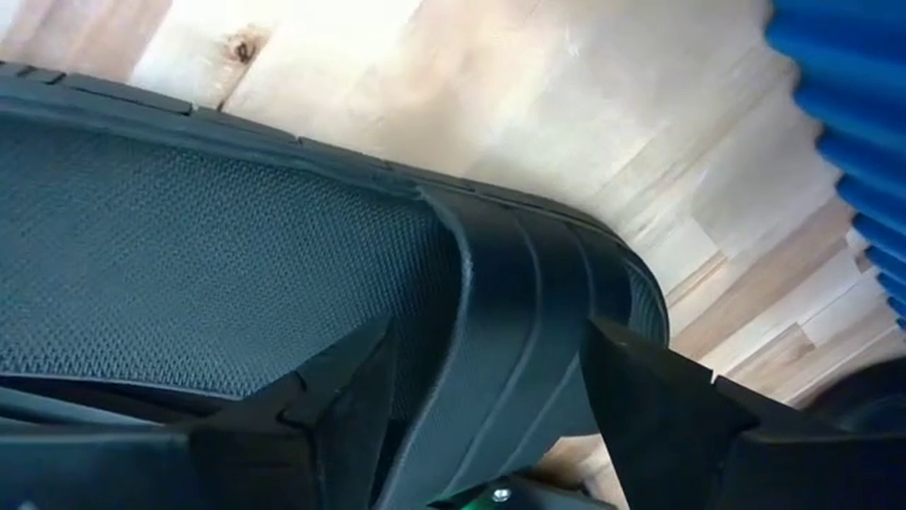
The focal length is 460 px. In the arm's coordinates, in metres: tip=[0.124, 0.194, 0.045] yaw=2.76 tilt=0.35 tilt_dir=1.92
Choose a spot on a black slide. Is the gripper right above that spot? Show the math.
Black slide: at (423, 296)
Going straight down, the gripper lands at: (498, 338)
Gap right in the picture ≈ -0.013 m
Gap up in the picture ≈ -0.011 m (measured in the arm's xy plane; from this camera angle, the point appears above the landing spot)
Picture right, in the arm's axes = (cos(yaw), sin(yaw)) = (cos(2.76), sin(2.76)) = (-0.928, 0.372)
Picture up, in the arm's axes = (-sin(yaw), cos(yaw)) = (-0.372, -0.928)
Move = gap right * picture right + gap up * picture up = -0.013 * (-0.928, 0.372) + (-0.011) * (-0.372, -0.928) = (0.016, 0.005) m
New position = tip + move = (0.124, 0.194) + (0.016, 0.005) = (0.140, 0.199) m
Distance to move = sqrt(0.016^2 + 0.005^2) = 0.017 m
Lined up (within 0.02 m)? 0.017 < 0.02, so yes
